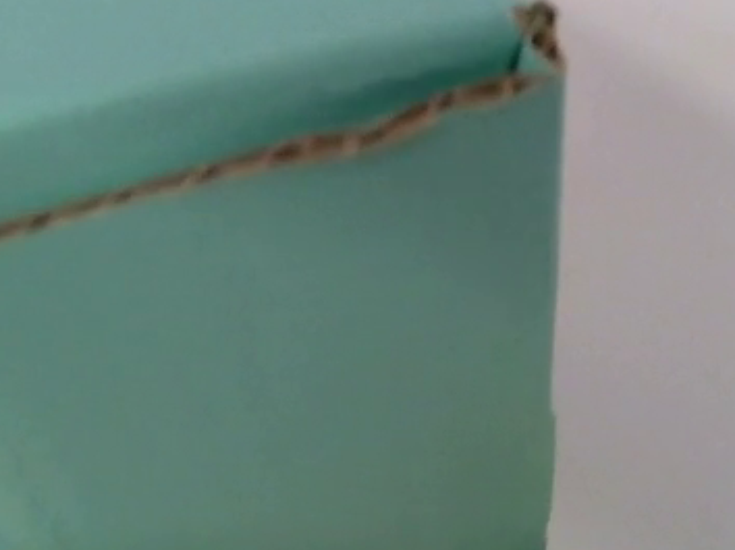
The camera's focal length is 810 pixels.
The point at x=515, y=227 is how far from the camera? 6.4 cm
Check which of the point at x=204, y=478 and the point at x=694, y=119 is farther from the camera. The point at x=694, y=119
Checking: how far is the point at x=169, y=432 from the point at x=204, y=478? 0.7 cm
